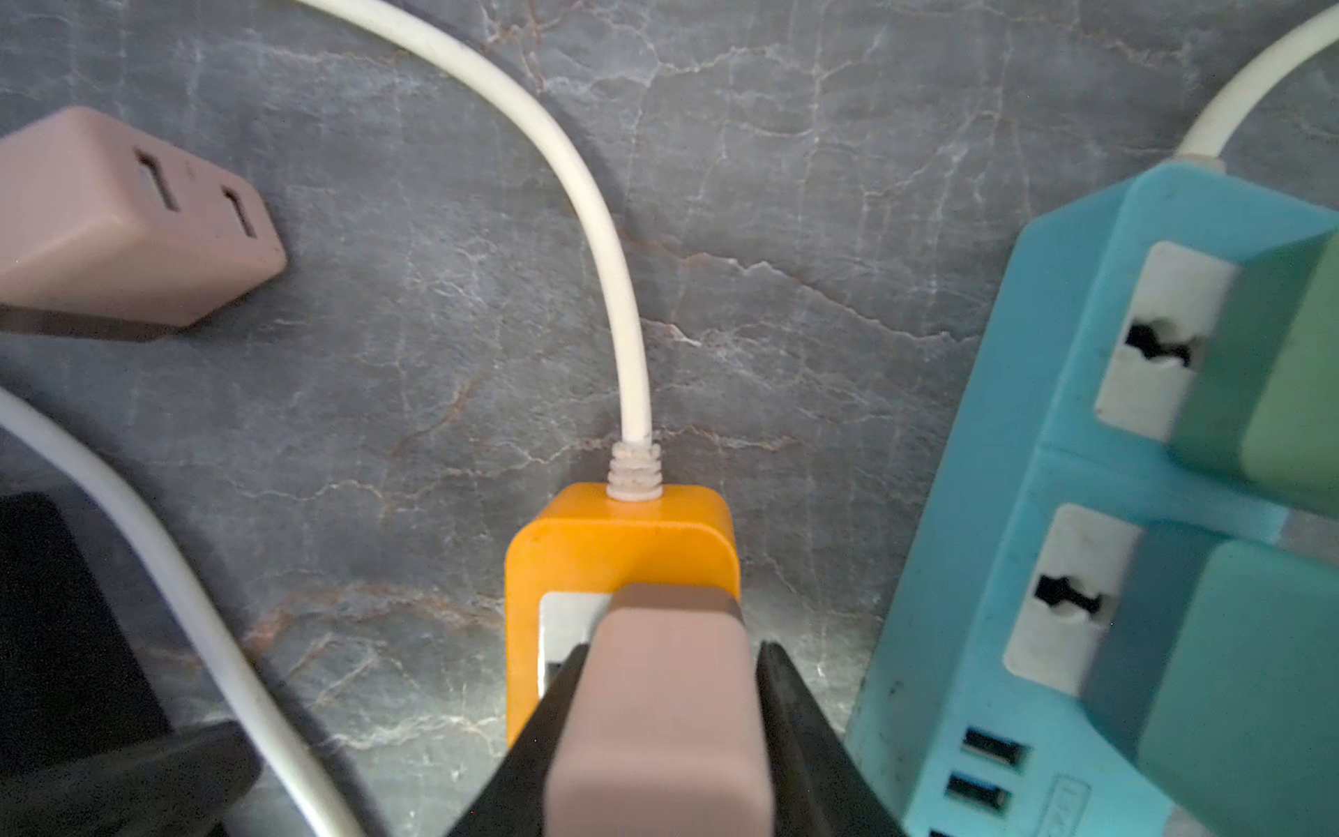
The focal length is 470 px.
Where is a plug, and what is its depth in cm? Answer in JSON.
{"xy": [137, 236], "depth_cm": 9.3}
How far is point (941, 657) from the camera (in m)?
0.100
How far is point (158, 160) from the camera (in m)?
0.101
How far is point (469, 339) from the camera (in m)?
0.127
